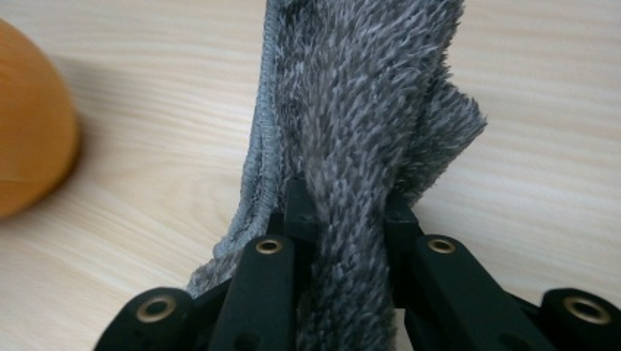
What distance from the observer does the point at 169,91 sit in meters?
0.235

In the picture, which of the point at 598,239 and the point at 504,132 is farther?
the point at 504,132

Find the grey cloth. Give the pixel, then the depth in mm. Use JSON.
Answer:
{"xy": [359, 110], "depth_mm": 78}

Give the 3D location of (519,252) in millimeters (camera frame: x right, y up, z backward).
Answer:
(96, -36, -146)

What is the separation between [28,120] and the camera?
6.87 inches

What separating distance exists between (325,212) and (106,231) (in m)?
0.170

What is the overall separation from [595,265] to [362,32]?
14.7cm

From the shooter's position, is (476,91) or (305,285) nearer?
(305,285)

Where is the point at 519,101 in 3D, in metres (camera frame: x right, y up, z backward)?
(0.120, 0.042, -0.181)

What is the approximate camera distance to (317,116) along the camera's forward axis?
85 mm

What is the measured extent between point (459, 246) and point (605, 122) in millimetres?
160

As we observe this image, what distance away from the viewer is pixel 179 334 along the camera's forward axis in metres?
0.054

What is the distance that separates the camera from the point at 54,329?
0.168 m

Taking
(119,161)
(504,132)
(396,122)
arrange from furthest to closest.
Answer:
(119,161)
(504,132)
(396,122)

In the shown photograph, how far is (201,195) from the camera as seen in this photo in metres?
0.190

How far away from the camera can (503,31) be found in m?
0.206

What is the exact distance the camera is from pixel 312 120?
86 millimetres

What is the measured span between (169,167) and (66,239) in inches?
2.92
